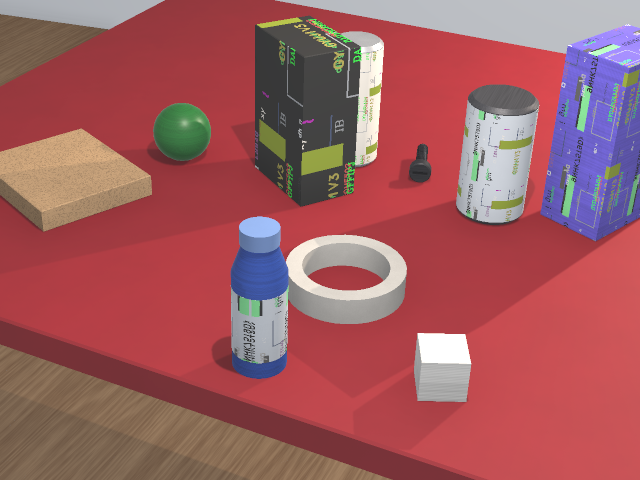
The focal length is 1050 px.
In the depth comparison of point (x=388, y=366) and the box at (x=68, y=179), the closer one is point (x=388, y=366).
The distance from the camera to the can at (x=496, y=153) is 0.975 m.
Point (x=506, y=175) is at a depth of 0.987 m.
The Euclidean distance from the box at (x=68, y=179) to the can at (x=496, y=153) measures 0.412 m.
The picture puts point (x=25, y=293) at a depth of 0.894 m.
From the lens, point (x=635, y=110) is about 0.944 m away.
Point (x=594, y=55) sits 0.930 m from the camera.
